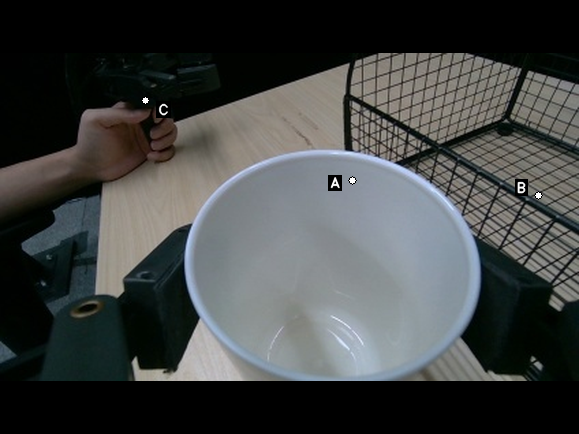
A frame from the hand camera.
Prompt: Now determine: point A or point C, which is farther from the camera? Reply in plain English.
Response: Point C is further.

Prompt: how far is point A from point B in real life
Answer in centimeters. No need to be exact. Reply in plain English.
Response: Best guess: 27 centimeters.

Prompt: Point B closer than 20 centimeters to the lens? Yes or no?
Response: No

